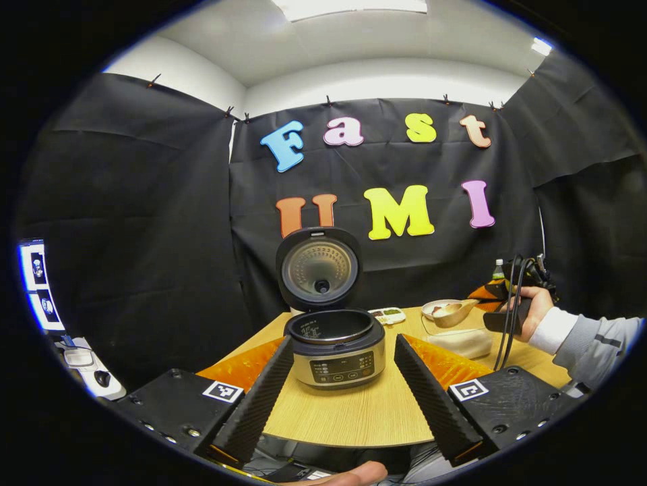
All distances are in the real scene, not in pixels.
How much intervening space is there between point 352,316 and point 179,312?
0.741 meters

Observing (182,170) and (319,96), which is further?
(319,96)

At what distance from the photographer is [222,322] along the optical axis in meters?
0.925

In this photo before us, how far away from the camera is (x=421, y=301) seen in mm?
941

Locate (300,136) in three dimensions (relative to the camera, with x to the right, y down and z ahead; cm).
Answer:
(-14.2, -67.4, 106.2)

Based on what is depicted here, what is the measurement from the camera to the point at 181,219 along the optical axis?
2.643 ft

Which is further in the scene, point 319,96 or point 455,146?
point 319,96

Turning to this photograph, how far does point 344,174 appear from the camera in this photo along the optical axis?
103.0cm

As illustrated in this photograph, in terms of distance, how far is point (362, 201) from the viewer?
1012 mm

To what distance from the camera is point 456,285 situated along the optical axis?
896mm

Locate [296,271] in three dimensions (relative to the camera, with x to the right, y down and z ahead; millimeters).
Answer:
(-71, 85, 556)

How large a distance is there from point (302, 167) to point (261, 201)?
294 mm

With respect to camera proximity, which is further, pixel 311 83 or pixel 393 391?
pixel 311 83

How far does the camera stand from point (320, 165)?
1.048m

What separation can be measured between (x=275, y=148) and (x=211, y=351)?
123.4cm

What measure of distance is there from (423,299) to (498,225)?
594mm

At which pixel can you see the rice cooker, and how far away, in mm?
(336, 347), 354 mm

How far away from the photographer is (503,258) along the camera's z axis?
802 millimetres

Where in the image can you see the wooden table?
[351,418]

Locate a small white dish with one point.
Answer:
[438,308]
